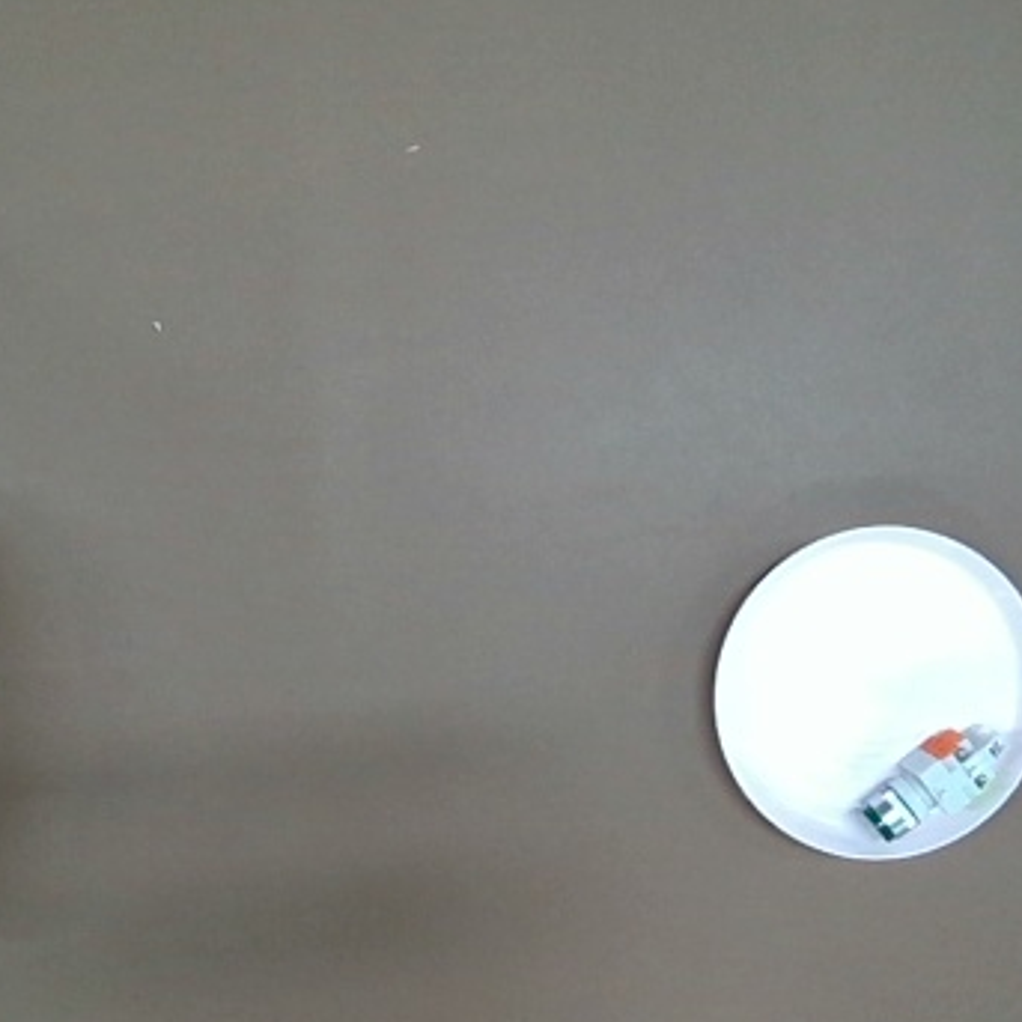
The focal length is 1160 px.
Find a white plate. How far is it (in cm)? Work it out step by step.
Position in the image: (883, 636)
Edge pixels: (881, 528), (881, 859)
Size in pixels = 859 - 528 = 331 px
Actual size ≈ 18.3 cm
Depth = focal length * actual size / size in pixels = 1160 * 18.3 / 331 = 64.1 cm
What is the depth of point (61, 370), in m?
0.63
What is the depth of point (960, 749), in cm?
63.1
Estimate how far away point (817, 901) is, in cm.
66.3
